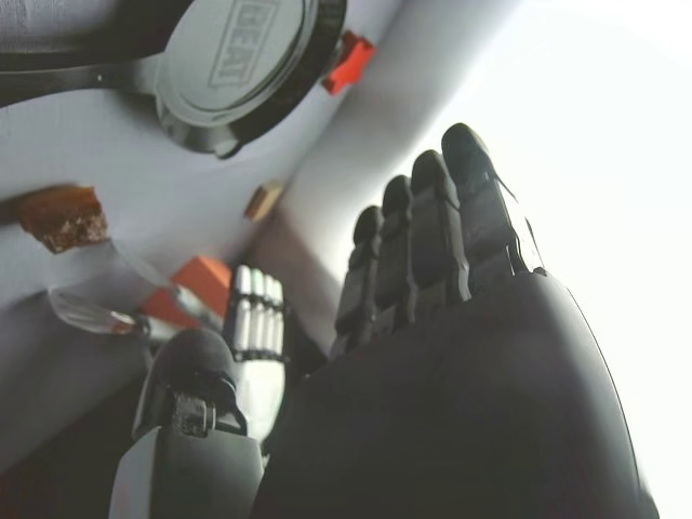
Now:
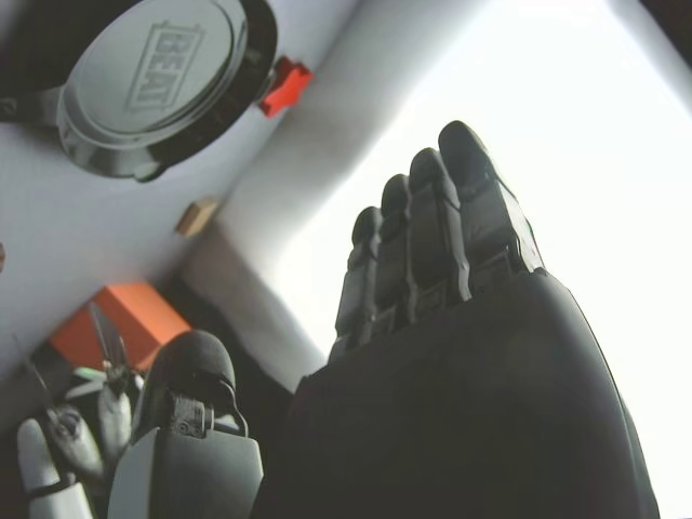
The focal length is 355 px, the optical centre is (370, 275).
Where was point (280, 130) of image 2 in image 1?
[342, 110]
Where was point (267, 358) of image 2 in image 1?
[327, 340]
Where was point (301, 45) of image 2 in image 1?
[365, 17]
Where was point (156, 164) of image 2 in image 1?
[234, 142]
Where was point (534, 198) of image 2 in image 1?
[611, 165]
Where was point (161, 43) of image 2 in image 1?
[242, 16]
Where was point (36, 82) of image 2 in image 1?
[139, 50]
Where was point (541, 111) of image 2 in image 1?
[619, 70]
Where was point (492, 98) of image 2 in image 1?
[564, 60]
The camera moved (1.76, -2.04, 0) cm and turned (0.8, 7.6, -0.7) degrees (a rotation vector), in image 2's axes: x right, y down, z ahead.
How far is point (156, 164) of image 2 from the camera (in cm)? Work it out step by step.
In image 1: (234, 142)
Lens distortion: small
With the camera's turn undone = (234, 142) rotated by (-0.8, -7.6, 0.7) degrees = (179, 137)
Shift in y = 137 - 164 = -27 px
Pixels from centre = 137 - 275 = -138 px
Depth = (focal length × move down - pixels from centre × move ahead) / shift = (355 × (-2.04) - (-138) × 0) / (-27) = (-724.2 - 0) / (-27) = -724.2 / (-27) = 26.8 cm
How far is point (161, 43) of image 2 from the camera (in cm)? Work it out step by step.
In image 1: (242, 16)
Lens distortion: small
With the camera's turn undone = (242, 16) rotated by (-0.8, -7.6, 0.7) degrees = (191, 7)
Shift in y = 7 - 43 = -36 px
Pixels from centre = 7 - 275 = -268 px
Depth = (focal length × move down - pixels from centre × move ahead) / shift = (355 × (-2.04) - (-268) × 0) / (-36) = (-724.2 - 0) / (-36) = -724.2 / (-36) = 20.1 cm
